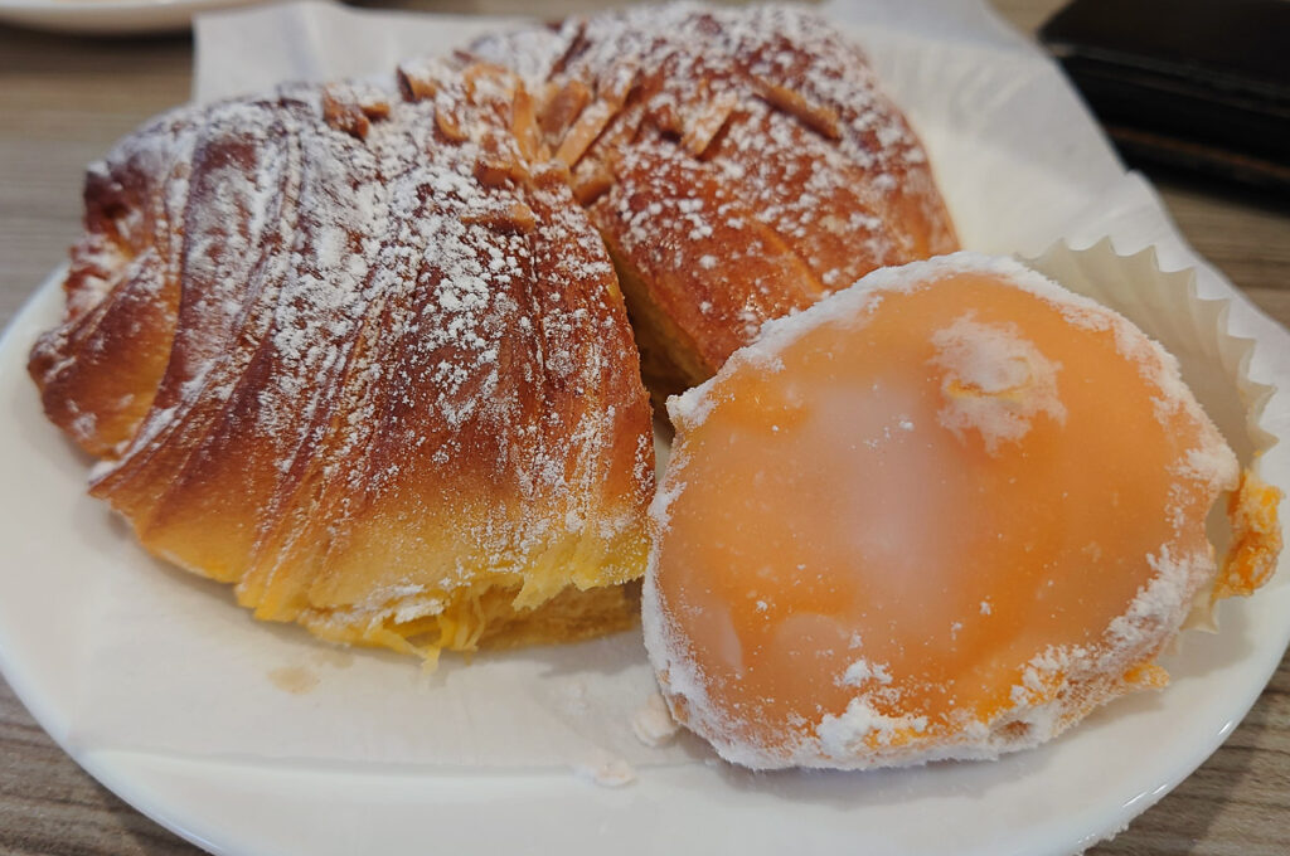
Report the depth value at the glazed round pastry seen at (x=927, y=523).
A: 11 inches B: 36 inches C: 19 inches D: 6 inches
D

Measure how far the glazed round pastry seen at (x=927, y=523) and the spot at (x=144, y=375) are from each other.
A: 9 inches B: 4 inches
B

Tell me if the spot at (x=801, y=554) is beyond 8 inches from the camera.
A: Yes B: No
B

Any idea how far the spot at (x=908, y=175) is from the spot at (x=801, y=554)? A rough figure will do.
3 inches.

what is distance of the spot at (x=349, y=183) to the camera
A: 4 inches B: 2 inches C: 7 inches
C

